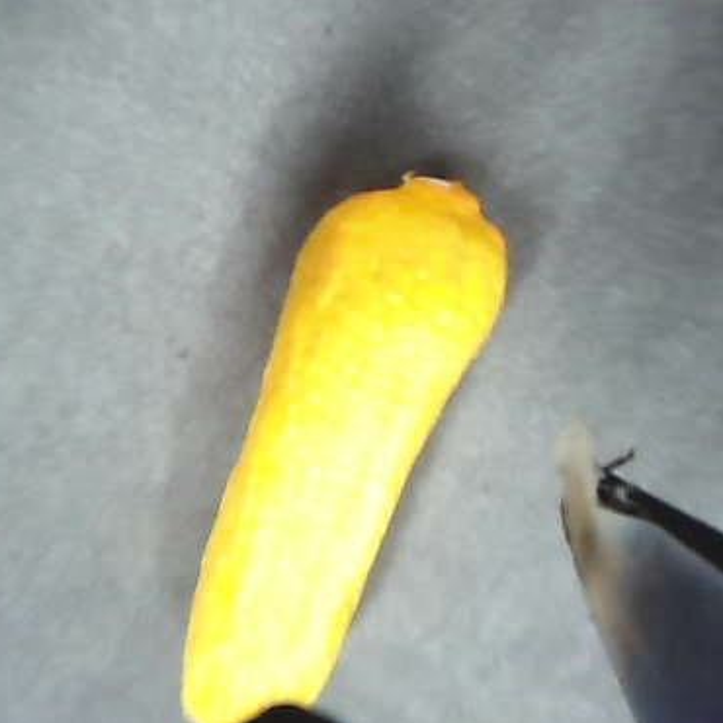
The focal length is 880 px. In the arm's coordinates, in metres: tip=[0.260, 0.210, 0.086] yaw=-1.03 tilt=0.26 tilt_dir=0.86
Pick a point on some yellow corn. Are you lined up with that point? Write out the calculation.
Yellow corn: at (399, 276)
Where the gripper would land: (288, 414)
Error right in the picture: about 0.020 m
Error up in the picture: about 0.028 m
Picture right, in the arm's axes = (cos(yaw), sin(yaw)) = (cos(-1.03), sin(-1.03)) = (0.515, -0.857)
Picture up, in the arm's axes = (-sin(yaw), cos(yaw)) = (0.857, 0.515)
Move = error right * picture right + error up * picture up = 0.020 * (0.515, -0.857) + 0.028 * (0.857, 0.515) = (0.034, -0.003) m
Target = tip + move = (0.260, 0.210) + (0.034, -0.003) = (0.294, 0.207) m
Length of the move = sqrt(0.034^2 + (-0.003)^2) = 0.034 m
Lined up (within 0.02 m)? 0.034 >= 0.02, so no
